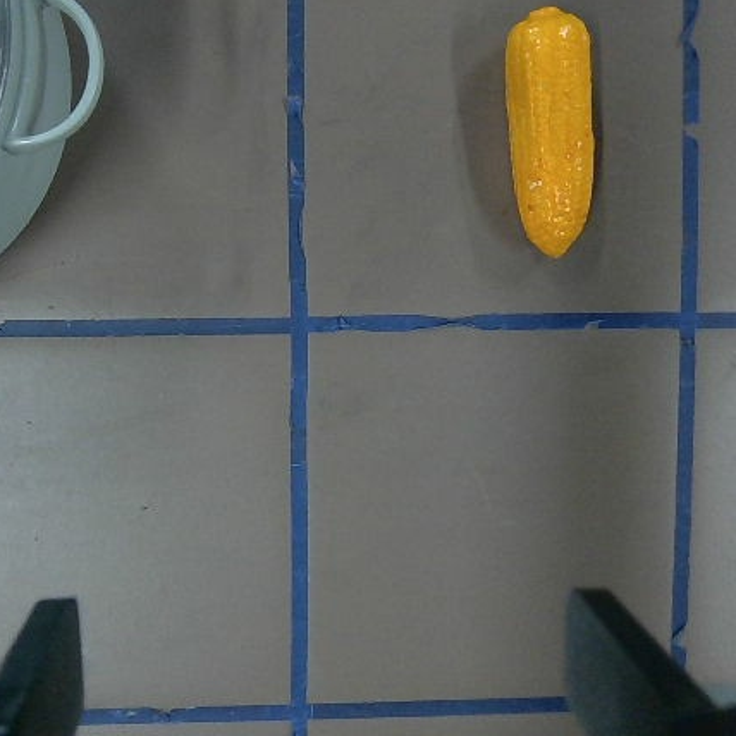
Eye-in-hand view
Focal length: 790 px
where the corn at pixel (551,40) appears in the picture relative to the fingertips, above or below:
above
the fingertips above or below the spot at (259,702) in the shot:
above
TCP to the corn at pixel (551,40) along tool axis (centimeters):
28.8
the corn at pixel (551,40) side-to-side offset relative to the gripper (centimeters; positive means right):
+14.6
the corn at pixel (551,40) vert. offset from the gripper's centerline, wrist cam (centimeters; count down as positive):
-18.6
